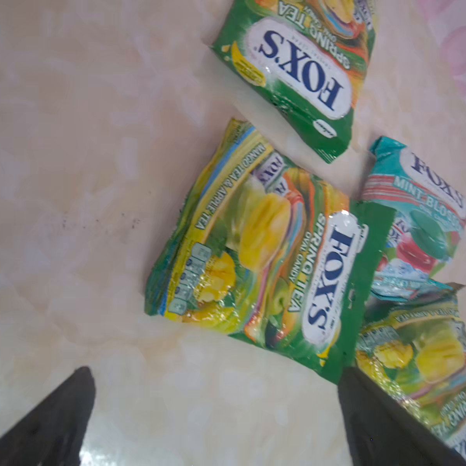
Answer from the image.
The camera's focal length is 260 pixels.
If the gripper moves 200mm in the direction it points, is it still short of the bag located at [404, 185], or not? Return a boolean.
false
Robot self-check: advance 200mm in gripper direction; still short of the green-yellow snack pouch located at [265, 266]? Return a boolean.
false
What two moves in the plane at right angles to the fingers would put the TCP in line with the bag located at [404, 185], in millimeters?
181mm to the right; 16mm up
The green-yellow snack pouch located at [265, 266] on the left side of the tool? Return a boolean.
false
